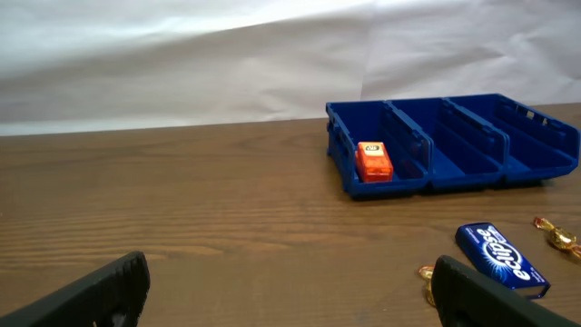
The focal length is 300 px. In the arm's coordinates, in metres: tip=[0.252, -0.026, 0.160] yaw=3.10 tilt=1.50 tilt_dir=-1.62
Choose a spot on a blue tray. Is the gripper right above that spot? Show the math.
Blue tray: pixel (475, 141)
Spot straight below the gripper: below the picture
Error right in the picture ~ 0.247 m
Error up in the picture ~ 0.319 m
Picture right, in the arm's axes = (cos(yaw), sin(yaw)) = (cos(3.10), sin(3.10)) = (-0.999, 0.042)
Picture up, in the arm's axes = (-sin(yaw), cos(yaw)) = (-0.042, -0.999)
Move = error right * picture right + error up * picture up = 0.247 * (-0.999, 0.042) + 0.319 * (-0.042, -0.999) = (-0.260, -0.308) m
Target = tip + move = (0.252, -0.026) + (-0.260, -0.308) = (-0.008, -0.334) m
Distance to move = sqrt((-0.260)**2 + (-0.308)**2) = 0.403 m
Lined up (within 0.02 m)? 0.403 >= 0.02, so no
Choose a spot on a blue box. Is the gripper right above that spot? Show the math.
Blue box: pixel (499, 260)
Spot straight below the gripper: below the picture
Error right in the picture ~ 0.193 m
Error up in the picture ~ 0.136 m
Picture right, in the arm's axes = (cos(yaw), sin(yaw)) = (cos(3.10), sin(3.10)) = (-0.999, 0.042)
Picture up, in the arm's axes = (-sin(yaw), cos(yaw)) = (-0.042, -0.999)
Move = error right * picture right + error up * picture up = 0.193 * (-0.999, 0.042) + 0.136 * (-0.042, -0.999) = (-0.199, -0.128) m
Target = tip + move = (0.252, -0.026) + (-0.199, -0.128) = (0.053, -0.154) m
Distance to move = sqrt((-0.199)**2 + (-0.128)**2) = 0.237 m
Lined up (within 0.02 m)? 0.237 >= 0.02, so no
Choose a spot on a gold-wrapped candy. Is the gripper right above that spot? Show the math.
Gold-wrapped candy: pixel (561, 239)
Spot straight below the gripper: below the picture
Error right in the picture ~ 0.280 m
Error up in the picture ~ 0.178 m
Picture right, in the arm's axes = (cos(yaw), sin(yaw)) = (cos(3.10), sin(3.10)) = (-0.999, 0.042)
Picture up, in the arm's axes = (-sin(yaw), cos(yaw)) = (-0.042, -0.999)
Move = error right * picture right + error up * picture up = 0.280 * (-0.999, 0.042) + 0.178 * (-0.042, -0.999) = (-0.287, -0.166) m
Target = tip + move = (0.252, -0.026) + (-0.287, -0.166) = (-0.035, -0.192) m
Distance to move = sqrt((-0.287)**2 + (-0.166)**2) = 0.332 m
Lined up (within 0.02 m)? 0.332 >= 0.02, so no
